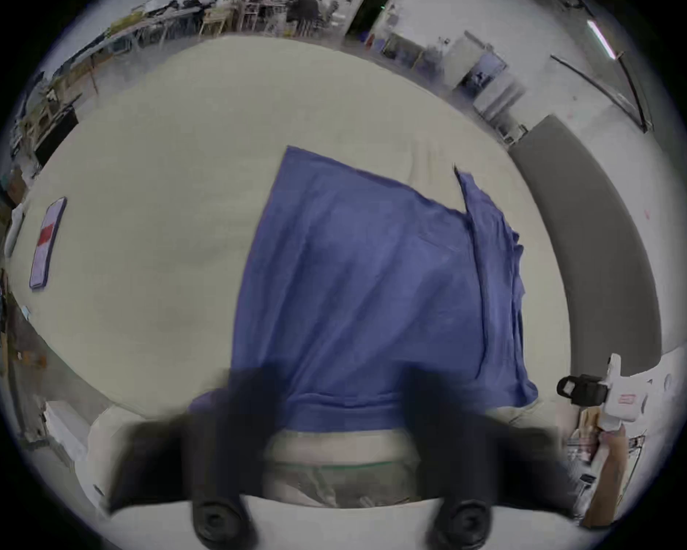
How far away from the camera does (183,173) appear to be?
219 mm

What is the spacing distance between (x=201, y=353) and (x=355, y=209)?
26.1cm

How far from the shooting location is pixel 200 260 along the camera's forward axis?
198mm

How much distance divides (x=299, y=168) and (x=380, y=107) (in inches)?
15.65

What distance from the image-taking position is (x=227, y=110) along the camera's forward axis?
11.10 inches

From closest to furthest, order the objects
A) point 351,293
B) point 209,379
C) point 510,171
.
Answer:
point 209,379, point 351,293, point 510,171

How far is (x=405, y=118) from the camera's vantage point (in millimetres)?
481

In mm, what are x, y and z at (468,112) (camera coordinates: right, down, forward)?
(3095, -4019, 3482)

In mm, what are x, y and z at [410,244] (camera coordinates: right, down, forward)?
(100, -45, 297)

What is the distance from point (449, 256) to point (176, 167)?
459mm

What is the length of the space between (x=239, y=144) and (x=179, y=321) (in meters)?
0.274

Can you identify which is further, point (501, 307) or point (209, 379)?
point (501, 307)

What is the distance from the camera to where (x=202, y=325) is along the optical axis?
0.588ft

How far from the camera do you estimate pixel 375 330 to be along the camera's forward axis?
0.239 meters

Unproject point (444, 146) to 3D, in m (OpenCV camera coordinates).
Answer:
(0.303, -0.388, 0.500)

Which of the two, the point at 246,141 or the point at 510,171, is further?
the point at 510,171

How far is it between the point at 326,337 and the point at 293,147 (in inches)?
11.56

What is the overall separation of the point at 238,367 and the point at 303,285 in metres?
0.113

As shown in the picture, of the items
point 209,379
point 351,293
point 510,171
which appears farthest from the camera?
point 510,171

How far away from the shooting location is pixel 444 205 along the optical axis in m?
0.370

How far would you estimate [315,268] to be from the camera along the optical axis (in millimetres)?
240

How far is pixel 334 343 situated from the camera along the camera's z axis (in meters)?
0.216

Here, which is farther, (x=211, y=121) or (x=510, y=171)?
(x=510, y=171)
